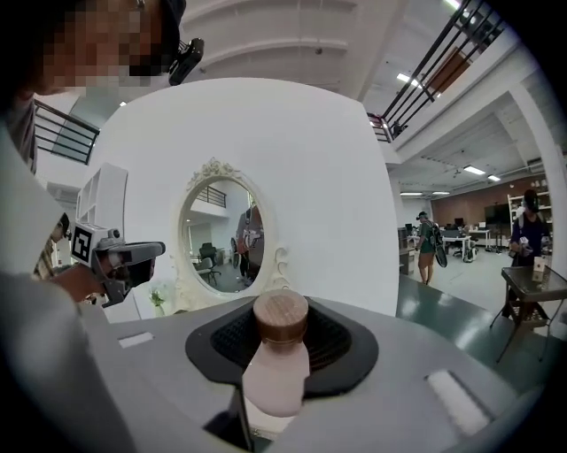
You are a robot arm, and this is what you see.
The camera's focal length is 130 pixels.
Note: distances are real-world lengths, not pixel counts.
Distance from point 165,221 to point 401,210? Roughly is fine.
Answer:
4871 millimeters
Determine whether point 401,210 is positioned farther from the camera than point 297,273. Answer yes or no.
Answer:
yes
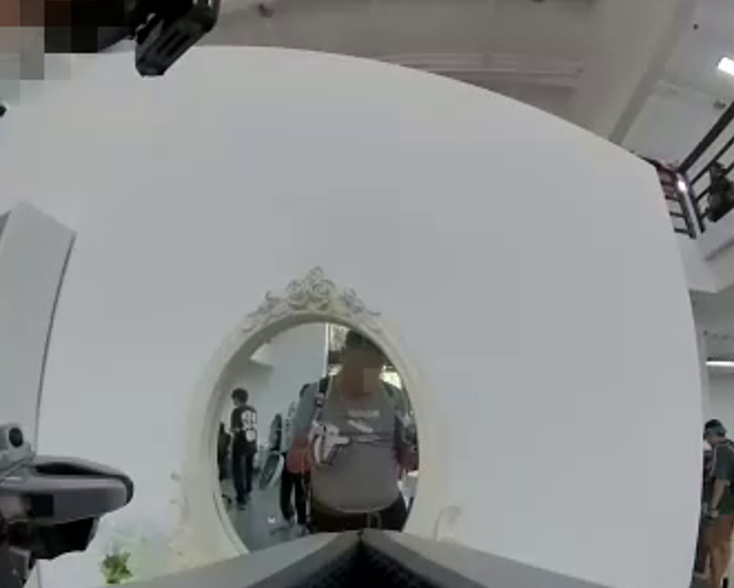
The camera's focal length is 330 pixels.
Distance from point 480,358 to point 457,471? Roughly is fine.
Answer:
225 millimeters
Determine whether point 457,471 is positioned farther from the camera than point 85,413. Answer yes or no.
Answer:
no
